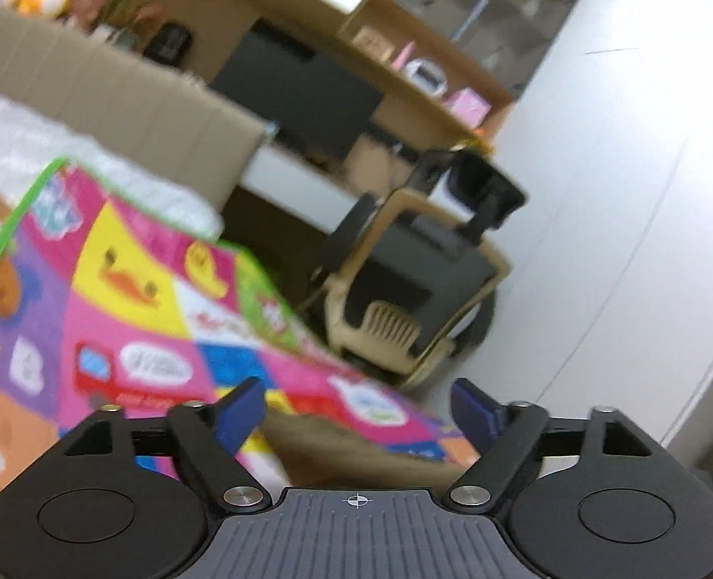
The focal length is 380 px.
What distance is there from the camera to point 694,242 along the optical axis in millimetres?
666

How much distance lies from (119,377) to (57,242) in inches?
6.96

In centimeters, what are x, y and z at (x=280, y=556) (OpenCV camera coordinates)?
(-1.1, 3.9, 4.6)

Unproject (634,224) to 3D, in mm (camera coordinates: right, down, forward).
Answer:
(770, -183, 864)

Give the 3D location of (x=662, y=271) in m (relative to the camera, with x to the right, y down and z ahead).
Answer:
(0.754, -0.048, 0.733)

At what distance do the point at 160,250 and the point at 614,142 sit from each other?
1356 mm

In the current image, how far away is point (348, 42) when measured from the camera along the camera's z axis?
148.2 cm

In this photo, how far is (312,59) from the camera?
1535mm

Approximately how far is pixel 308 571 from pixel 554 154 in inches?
62.53

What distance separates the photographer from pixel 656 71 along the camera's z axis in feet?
2.977

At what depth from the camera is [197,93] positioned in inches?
42.82

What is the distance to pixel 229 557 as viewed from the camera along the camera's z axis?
0.044 meters

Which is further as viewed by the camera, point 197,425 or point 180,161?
point 180,161

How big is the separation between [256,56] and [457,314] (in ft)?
4.468

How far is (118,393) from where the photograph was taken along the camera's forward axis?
0.304m

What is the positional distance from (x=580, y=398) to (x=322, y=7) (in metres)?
1.588

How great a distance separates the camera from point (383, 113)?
181.9 centimetres

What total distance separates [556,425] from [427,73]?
200.3cm

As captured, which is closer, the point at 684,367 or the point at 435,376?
the point at 684,367

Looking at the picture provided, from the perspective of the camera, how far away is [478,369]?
47.49 inches

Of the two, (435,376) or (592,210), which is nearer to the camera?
(592,210)

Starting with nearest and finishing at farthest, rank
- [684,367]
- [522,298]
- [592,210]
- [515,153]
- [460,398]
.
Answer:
[460,398]
[684,367]
[592,210]
[522,298]
[515,153]

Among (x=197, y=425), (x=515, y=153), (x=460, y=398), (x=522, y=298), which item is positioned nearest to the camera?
(x=197, y=425)
